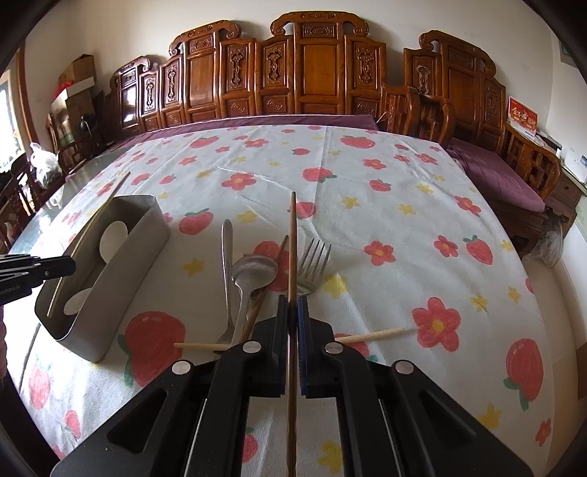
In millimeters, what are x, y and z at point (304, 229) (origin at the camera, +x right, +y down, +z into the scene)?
(14, -21, 261)

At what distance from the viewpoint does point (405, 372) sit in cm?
6.2

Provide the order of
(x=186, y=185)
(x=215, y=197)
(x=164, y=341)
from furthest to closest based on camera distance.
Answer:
(x=186, y=185) → (x=215, y=197) → (x=164, y=341)

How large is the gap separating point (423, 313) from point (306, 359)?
6.06 inches

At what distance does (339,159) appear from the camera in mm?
388

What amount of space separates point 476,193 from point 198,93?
1.45 m

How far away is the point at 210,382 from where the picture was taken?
6.6cm

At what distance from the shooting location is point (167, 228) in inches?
10.09

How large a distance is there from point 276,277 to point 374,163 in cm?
29.5

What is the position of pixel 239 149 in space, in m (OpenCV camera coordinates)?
(-0.115, -0.212, 0.446)

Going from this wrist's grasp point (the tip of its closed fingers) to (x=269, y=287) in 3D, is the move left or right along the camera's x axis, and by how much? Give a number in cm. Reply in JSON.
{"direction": "left", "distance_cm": 2.3}

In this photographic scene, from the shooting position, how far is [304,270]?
220mm

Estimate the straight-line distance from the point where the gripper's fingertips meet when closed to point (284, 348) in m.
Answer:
0.05

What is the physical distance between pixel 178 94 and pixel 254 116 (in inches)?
22.78

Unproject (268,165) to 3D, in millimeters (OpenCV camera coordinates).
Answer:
(-41, -145, 378)

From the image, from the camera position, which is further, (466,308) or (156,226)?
(156,226)

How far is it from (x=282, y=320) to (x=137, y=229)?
0.20 meters

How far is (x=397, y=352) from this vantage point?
0.16 metres

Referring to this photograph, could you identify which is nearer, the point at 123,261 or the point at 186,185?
the point at 123,261

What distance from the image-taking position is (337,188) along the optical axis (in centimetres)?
31.9

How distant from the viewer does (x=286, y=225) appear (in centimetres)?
26.6

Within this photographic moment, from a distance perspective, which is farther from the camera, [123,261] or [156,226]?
[156,226]

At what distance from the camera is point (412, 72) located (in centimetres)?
78.9

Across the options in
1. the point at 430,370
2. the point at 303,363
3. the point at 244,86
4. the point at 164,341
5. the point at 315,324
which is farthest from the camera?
the point at 244,86

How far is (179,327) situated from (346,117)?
112.4cm

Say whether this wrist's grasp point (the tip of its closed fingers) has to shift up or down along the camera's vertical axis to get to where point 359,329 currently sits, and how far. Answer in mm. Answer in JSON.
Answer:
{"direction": "down", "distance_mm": 32}

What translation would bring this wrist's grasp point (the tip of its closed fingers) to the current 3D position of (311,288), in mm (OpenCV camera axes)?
(16, 1, 75)
